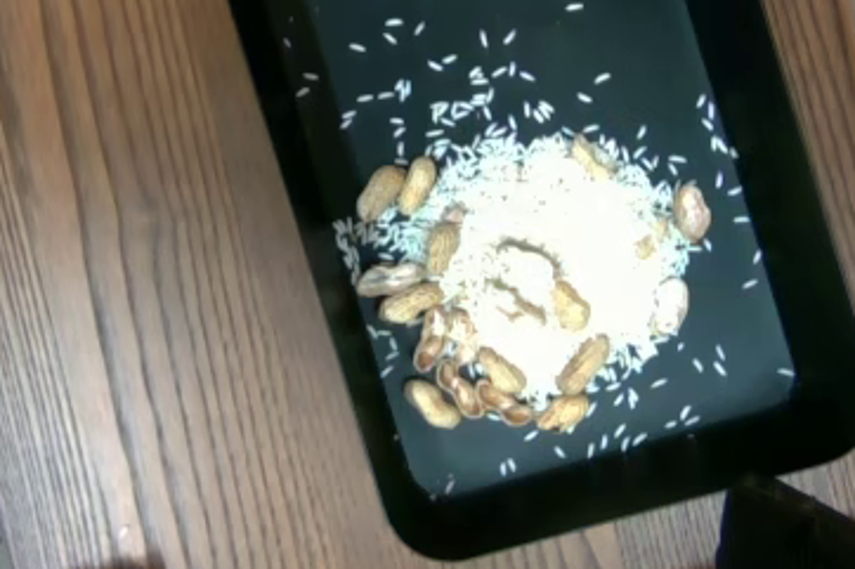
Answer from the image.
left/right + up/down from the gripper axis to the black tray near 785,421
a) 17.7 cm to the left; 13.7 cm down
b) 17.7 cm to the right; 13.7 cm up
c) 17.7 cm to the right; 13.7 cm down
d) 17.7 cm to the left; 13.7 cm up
c
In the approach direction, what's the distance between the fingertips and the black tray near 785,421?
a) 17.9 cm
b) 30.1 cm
a
